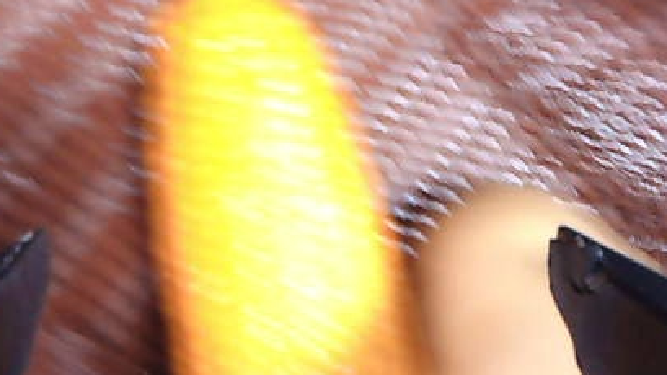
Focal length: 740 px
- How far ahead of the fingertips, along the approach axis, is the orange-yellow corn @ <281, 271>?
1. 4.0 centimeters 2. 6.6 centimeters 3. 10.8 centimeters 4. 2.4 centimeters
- 1. 4.0 centimeters
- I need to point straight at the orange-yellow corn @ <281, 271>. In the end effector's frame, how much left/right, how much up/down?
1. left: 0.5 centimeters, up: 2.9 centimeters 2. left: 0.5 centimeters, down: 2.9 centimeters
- 2. left: 0.5 centimeters, down: 2.9 centimeters
